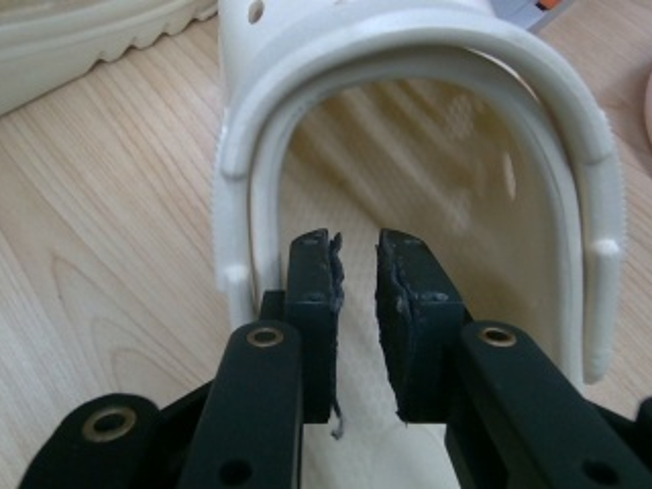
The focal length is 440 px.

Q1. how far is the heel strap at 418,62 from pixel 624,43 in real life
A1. 7 in

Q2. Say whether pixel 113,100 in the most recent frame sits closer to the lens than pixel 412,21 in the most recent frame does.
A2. no

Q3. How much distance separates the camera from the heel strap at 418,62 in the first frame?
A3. 3 in

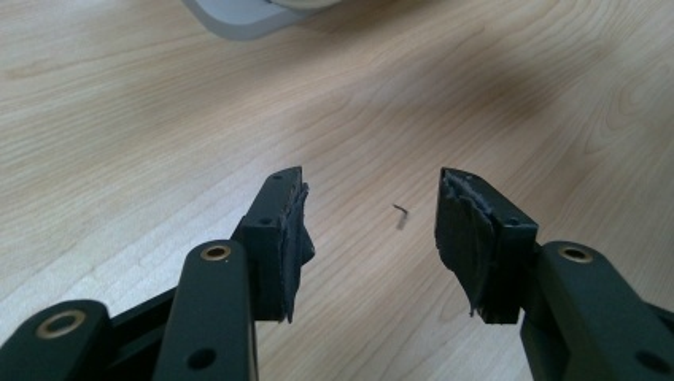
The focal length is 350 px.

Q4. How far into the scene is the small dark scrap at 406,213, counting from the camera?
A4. 8 in

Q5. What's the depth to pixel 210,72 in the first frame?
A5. 8 in

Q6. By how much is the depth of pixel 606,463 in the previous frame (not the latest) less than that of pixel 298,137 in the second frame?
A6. 6 in

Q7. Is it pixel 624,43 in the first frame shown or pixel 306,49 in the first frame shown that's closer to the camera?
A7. pixel 306,49 in the first frame shown

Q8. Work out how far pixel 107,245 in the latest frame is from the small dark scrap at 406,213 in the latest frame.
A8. 6 in

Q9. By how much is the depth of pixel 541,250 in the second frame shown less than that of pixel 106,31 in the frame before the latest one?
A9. 5 in

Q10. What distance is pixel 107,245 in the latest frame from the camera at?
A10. 6 in

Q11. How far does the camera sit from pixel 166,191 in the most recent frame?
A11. 6 in

